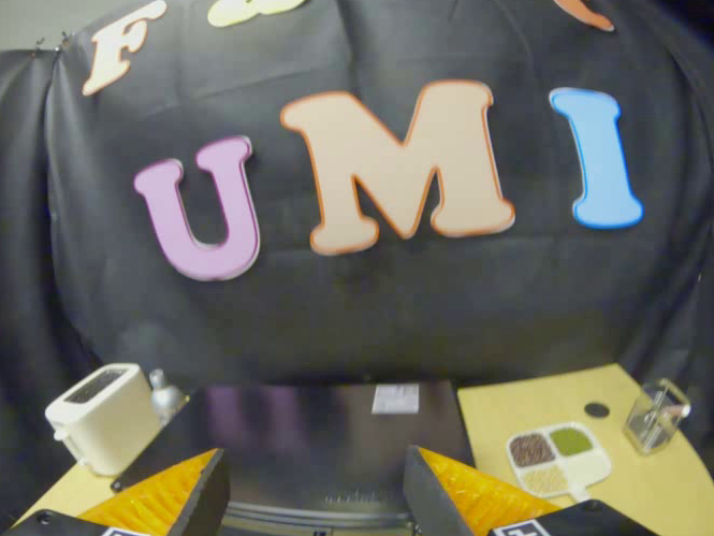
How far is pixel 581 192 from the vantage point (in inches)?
20.85

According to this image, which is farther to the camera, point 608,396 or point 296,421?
point 608,396

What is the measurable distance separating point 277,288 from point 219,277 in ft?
0.410

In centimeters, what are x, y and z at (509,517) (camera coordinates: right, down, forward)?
(4.8, 7.9, 7.0)

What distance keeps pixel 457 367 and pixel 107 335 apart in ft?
2.693

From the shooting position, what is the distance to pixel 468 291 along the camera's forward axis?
0.598 metres

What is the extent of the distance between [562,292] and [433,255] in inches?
10.24

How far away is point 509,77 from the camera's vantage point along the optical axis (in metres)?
0.495

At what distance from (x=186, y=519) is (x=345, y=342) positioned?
1.941 ft

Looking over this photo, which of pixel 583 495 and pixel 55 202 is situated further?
pixel 55 202

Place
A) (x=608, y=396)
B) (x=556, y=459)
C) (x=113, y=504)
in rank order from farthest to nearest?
(x=608, y=396) > (x=556, y=459) > (x=113, y=504)

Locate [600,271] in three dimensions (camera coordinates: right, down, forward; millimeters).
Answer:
(464, -13, 553)

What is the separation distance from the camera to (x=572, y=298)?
0.573m

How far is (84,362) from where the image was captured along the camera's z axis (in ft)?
2.189

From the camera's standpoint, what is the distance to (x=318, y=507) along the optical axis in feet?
0.623

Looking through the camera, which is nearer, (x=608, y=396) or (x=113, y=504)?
(x=113, y=504)

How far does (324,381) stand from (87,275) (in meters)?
0.633

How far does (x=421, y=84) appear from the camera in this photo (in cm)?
52.0

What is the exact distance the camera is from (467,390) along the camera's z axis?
60.3cm

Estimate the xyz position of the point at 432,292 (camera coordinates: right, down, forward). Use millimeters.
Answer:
(133, 47, 608)

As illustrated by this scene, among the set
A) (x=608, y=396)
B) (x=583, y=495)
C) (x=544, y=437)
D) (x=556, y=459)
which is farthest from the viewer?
(x=608, y=396)

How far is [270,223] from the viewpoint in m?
0.614

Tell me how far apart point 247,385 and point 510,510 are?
2.373 ft
